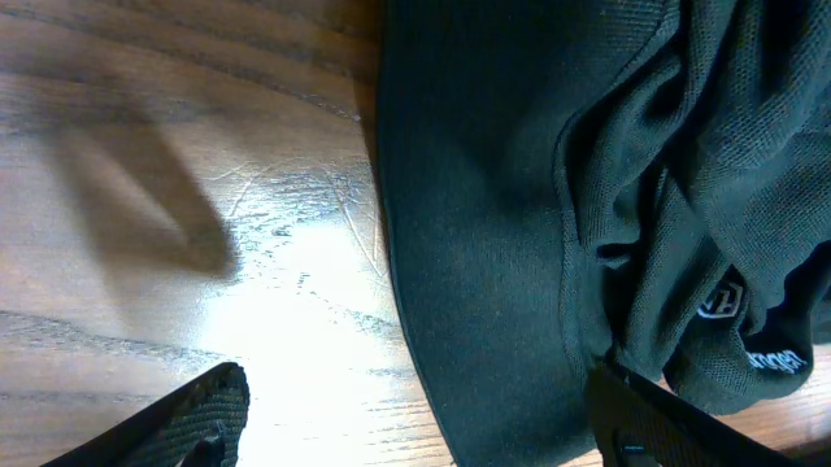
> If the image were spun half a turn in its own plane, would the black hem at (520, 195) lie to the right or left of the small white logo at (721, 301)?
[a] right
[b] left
[a]
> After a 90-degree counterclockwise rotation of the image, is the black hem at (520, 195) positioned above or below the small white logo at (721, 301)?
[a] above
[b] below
[b]
